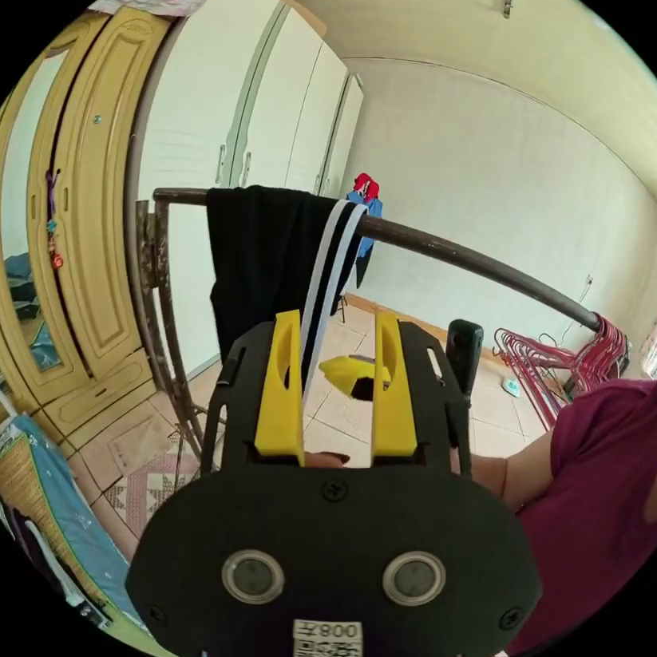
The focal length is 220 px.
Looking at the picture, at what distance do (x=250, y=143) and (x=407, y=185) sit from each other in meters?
1.84

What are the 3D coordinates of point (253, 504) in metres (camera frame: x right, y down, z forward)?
(-0.019, 0.044, 0.045)

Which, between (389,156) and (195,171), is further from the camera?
(389,156)

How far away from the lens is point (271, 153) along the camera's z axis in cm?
121.2

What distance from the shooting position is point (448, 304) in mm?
2698

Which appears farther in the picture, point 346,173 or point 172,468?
point 346,173

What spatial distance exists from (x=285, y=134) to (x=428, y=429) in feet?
6.00

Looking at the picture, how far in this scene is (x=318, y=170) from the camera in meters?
1.77

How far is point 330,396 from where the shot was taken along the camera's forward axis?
1.85 metres

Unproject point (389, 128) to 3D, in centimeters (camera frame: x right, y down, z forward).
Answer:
(66.7, -224.9, 185.2)

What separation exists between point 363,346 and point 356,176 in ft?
6.56

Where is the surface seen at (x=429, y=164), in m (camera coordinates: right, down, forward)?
(1.117, -1.819, 1.928)

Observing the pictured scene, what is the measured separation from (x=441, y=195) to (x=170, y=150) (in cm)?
253.6

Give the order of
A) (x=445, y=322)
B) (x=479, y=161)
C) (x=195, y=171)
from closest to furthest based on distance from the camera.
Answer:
(x=195, y=171) → (x=479, y=161) → (x=445, y=322)

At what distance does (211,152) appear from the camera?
34.04 inches

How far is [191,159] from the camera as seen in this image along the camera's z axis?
80.0cm

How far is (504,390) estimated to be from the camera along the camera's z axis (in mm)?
2373

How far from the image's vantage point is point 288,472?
52mm

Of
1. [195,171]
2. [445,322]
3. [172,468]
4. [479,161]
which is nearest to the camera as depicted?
[195,171]

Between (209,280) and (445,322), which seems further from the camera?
(445,322)

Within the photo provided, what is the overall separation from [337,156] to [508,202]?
6.506 ft

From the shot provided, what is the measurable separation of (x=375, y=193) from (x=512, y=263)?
6.008ft

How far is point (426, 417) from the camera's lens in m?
0.07
